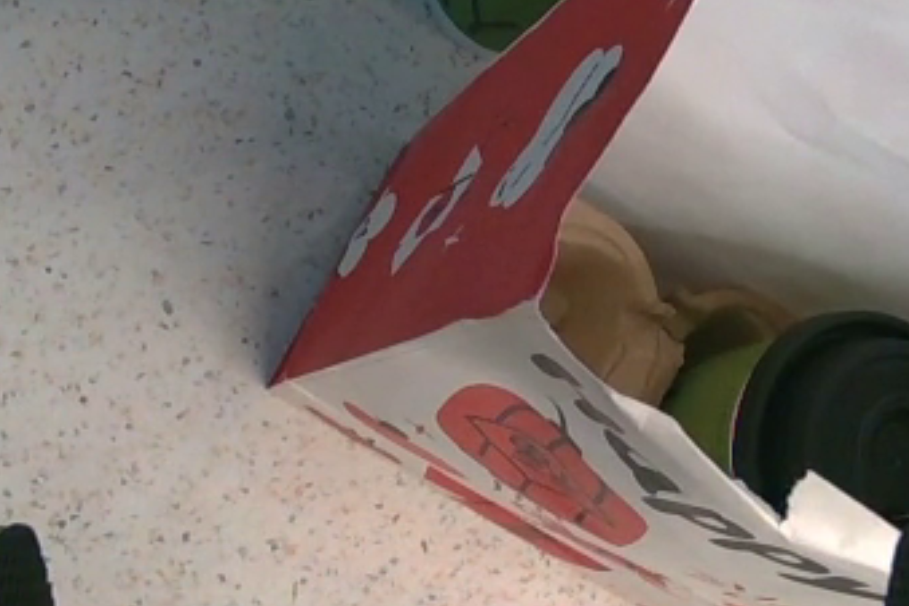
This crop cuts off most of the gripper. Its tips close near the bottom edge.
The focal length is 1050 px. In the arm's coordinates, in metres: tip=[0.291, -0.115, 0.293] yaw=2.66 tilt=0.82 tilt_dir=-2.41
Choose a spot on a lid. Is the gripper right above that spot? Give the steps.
Lid: at (856, 416)
Spot straight below the gripper: (171, 522)
Offset right in the picture ≈ 0.177 m
Offset up in the picture ≈ 0.032 m
Picture right, in the arm's axes = (cos(yaw), sin(yaw)) = (cos(2.66), sin(2.66)) = (-0.886, 0.463)
Picture up, in the arm's axes = (-sin(yaw), cos(yaw)) = (-0.463, -0.886)
Move = offset right · picture right + offset up · picture up = 0.177 · (-0.886, 0.463) + 0.032 · (-0.463, -0.886) = (-0.172, 0.054) m
New position = tip + move = (0.291, -0.115) + (-0.172, 0.054) = (0.119, -0.061) m
Distance to move = √((-0.172)² + 0.054²) = 0.180 m
Lined up (within 0.02 m)? 0.180 ≥ 0.02, so no
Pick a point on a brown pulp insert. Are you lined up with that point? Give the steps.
Brown pulp insert: at (628, 309)
Spot straight below the gripper: (171, 522)
Offset right in the picture ≈ 0.147 m
Offset up in the picture ≈ 0.075 m
Picture right, in the arm's axes = (cos(yaw), sin(yaw)) = (cos(2.66), sin(2.66)) = (-0.886, 0.463)
Picture up, in the arm's axes = (-sin(yaw), cos(yaw)) = (-0.463, -0.886)
Move = offset right · picture right + offset up · picture up = 0.147 · (-0.886, 0.463) + 0.075 · (-0.463, -0.886) = (-0.165, 0.002) m
New position = tip + move = (0.291, -0.115) + (-0.165, 0.002) = (0.126, -0.113) m
Distance to move = √((-0.165)² + 0.002²) = 0.165 m
Lined up (within 0.02 m)? 0.165 ≥ 0.02, so no
